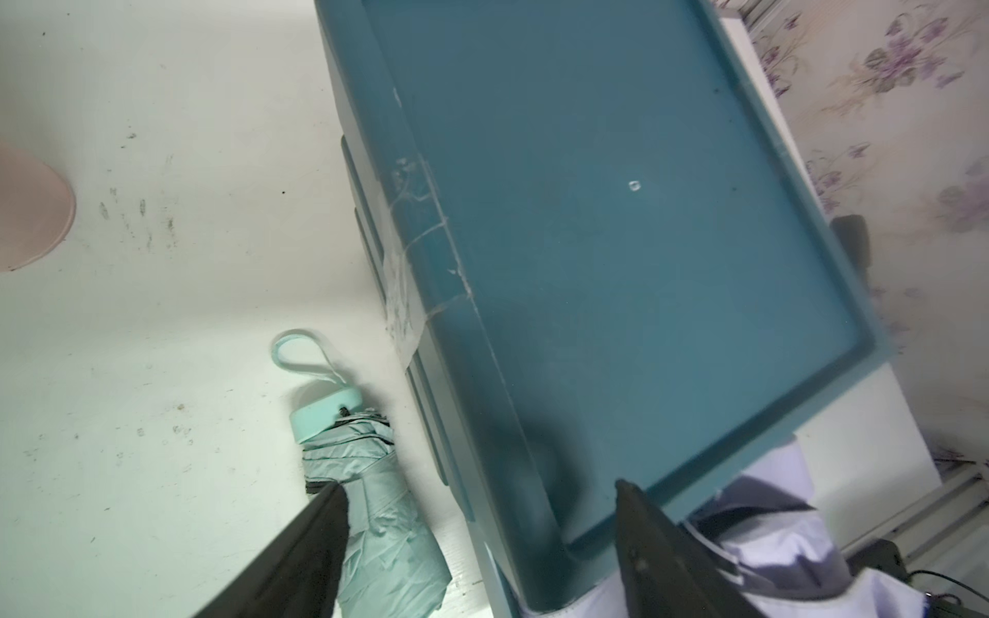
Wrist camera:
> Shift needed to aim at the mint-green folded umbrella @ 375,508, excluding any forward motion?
7.8 cm left, 13.9 cm down.
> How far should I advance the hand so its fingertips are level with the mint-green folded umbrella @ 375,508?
Approximately 9.3 cm.
